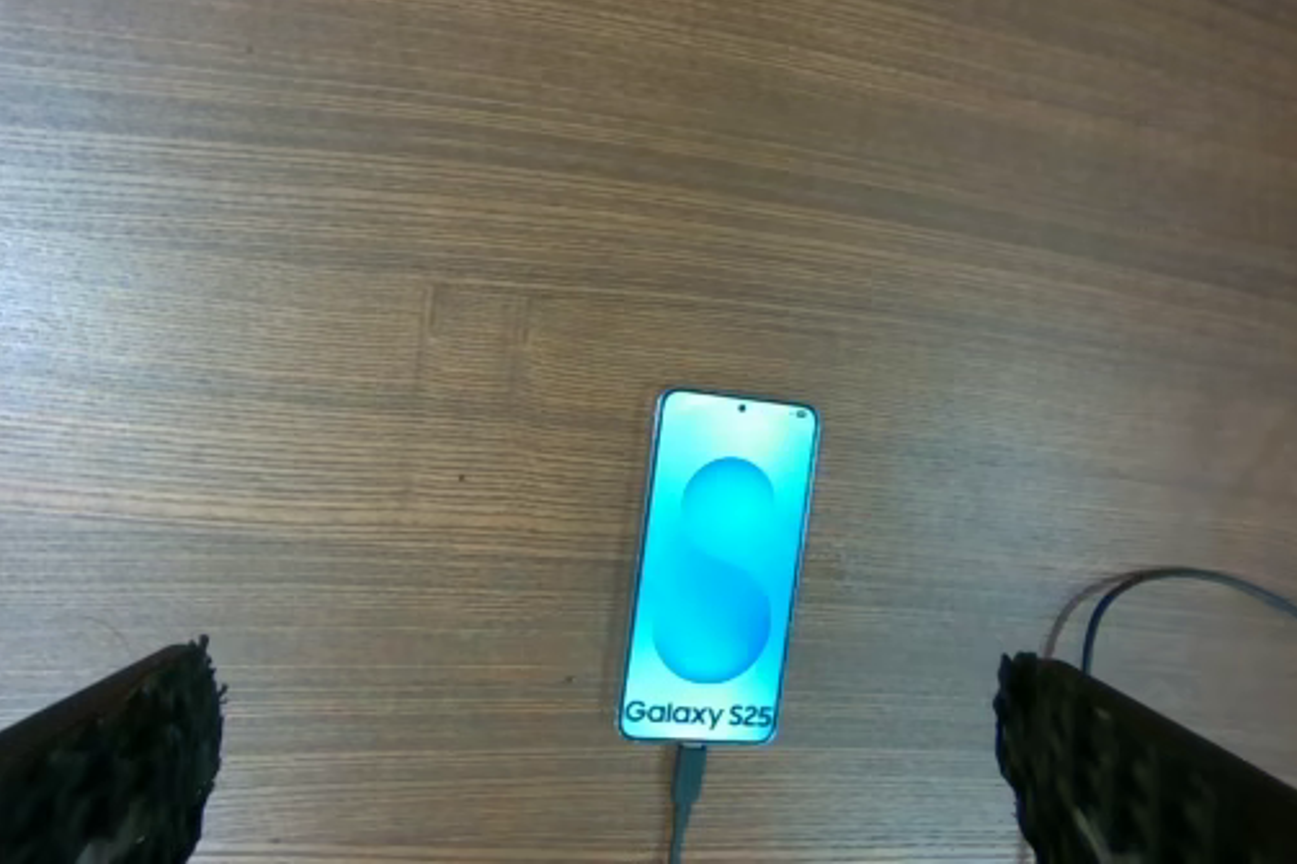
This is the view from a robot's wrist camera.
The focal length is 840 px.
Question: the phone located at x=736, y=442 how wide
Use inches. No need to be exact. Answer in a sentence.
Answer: The true width of the phone located at x=736, y=442 is 3 inches.

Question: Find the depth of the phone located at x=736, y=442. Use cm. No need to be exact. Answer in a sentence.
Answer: From the lens, the phone located at x=736, y=442 is about 34 centimetres away.

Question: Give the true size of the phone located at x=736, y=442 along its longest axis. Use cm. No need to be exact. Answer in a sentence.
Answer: At full length, the phone located at x=736, y=442 measures close to 14 centimetres.

